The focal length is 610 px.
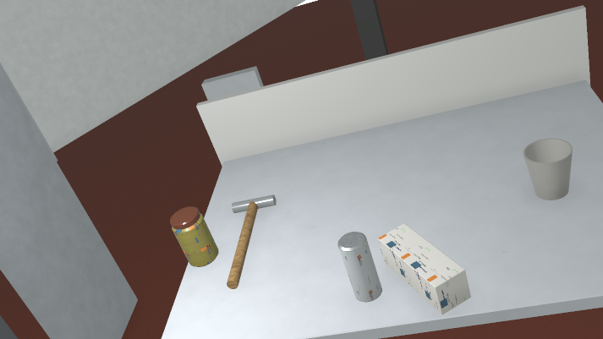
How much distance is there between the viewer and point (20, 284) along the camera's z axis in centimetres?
199.7

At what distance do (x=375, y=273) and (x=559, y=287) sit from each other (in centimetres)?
31.2

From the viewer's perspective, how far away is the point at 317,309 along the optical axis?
3.833ft

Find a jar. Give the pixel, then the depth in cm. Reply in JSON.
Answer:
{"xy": [194, 237], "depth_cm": 134.9}

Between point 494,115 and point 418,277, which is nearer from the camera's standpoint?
point 418,277

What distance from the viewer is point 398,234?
1.179 meters

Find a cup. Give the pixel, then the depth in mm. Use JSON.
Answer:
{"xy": [549, 174], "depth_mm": 1194}

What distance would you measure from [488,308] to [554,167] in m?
0.319

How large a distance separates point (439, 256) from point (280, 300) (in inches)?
13.09

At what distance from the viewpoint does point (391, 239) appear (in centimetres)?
117.3

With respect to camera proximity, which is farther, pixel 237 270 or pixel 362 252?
pixel 237 270

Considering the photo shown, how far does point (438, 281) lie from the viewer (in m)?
1.042

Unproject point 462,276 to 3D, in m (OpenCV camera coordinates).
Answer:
(0.275, 0.182, 1.052)

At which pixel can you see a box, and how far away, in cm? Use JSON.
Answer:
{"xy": [424, 268], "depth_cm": 108.0}

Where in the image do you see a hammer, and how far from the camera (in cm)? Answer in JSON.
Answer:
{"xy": [245, 233], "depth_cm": 141.3}

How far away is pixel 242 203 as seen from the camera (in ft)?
5.016

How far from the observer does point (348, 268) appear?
3.637 ft

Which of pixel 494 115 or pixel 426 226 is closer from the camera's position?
pixel 426 226

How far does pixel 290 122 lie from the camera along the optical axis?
5.643 ft

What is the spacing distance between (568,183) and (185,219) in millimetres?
798

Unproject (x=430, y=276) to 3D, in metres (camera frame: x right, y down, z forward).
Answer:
(0.223, 0.184, 1.060)
